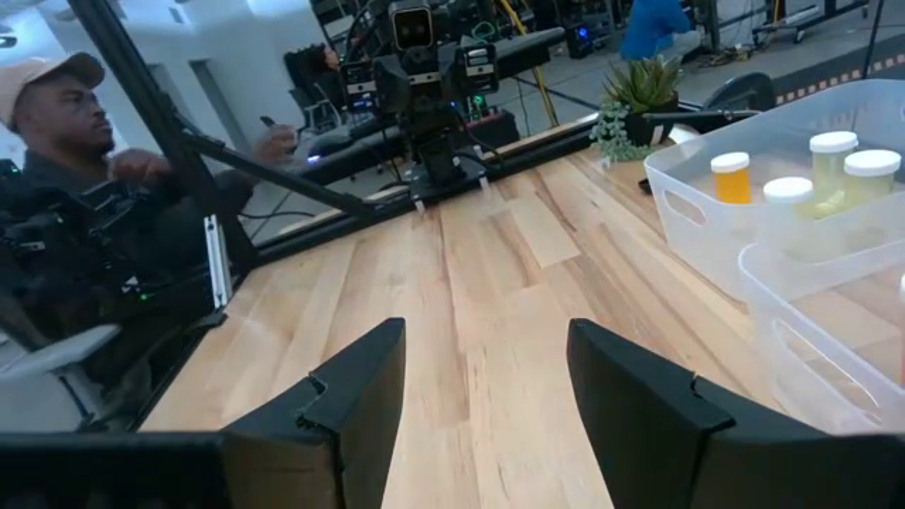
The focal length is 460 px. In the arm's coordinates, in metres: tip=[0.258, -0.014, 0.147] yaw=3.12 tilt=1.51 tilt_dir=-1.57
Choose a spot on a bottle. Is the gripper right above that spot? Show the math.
Bottle: pixel (730, 163)
Spot straight below the gripper: below the picture
Offset right in the picture: about 0.191 m
Offset up in the picture: about 0.268 m
Picture right, in the arm's axes = (cos(yaw), sin(yaw)) = (cos(3.12), sin(3.12)) = (-1.000, 0.022)
Picture up, in the arm's axes = (-sin(yaw), cos(yaw)) = (-0.022, -1.000)
Move = offset right * picture right + offset up * picture up = 0.191 * (-1.000, 0.022) + 0.268 * (-0.022, -1.000) = (-0.197, -0.264) m
New position = tip + move = (0.258, -0.014) + (-0.197, -0.264) = (0.061, -0.278) m
Length of the move = sqrt((-0.197)^2 + (-0.264)^2) = 0.329 m
Lined up (within 0.02 m)? 0.329 >= 0.02, so no
